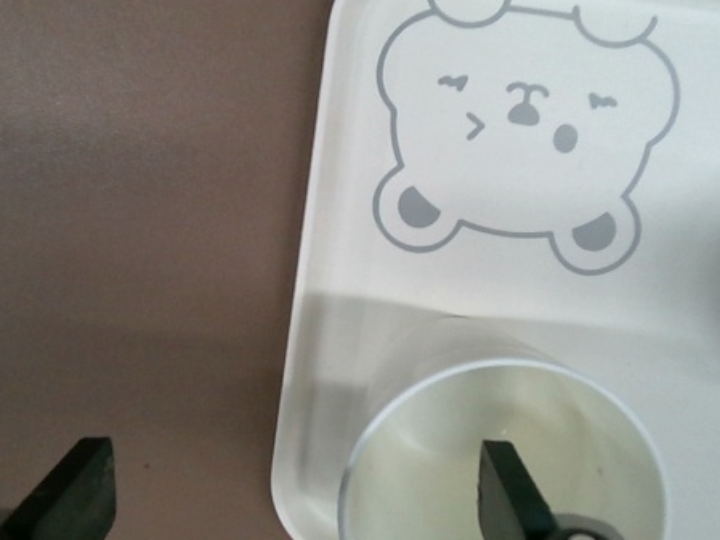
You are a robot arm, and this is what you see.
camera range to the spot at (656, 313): 227 mm
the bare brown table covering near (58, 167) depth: 219 mm
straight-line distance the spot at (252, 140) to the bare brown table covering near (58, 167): 72 mm
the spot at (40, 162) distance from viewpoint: 219 mm
